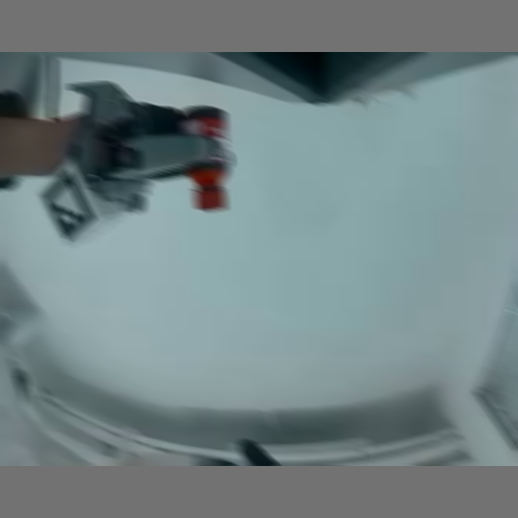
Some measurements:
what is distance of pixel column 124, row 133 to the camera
8.6 in

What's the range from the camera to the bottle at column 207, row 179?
8.9 in

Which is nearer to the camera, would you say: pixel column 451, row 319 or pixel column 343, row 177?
Pixel column 343, row 177

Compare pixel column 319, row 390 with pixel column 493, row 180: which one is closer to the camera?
Pixel column 493, row 180

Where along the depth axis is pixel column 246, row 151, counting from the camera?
30.3 in

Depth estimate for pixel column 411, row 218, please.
29.3 in

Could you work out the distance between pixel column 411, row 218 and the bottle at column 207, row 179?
32.9 in

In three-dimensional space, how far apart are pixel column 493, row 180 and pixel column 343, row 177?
25.2 in

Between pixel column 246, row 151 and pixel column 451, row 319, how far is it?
50.7 in

